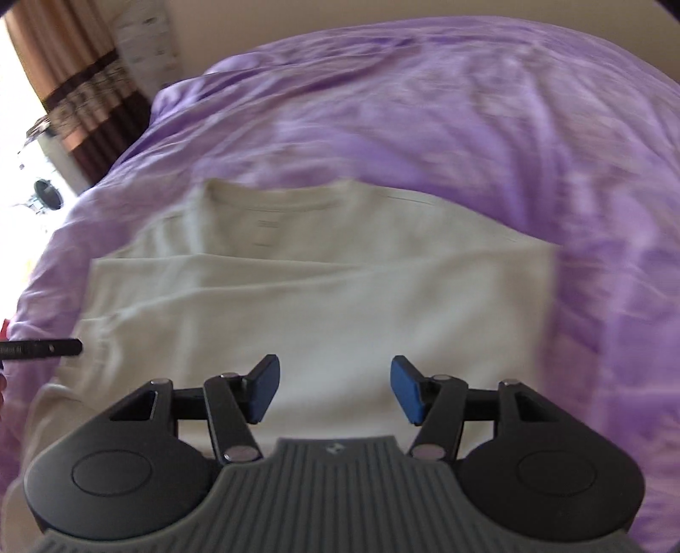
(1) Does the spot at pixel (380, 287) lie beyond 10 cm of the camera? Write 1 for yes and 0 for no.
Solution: 1
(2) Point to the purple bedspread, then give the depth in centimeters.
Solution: (468, 119), 32.0 cm
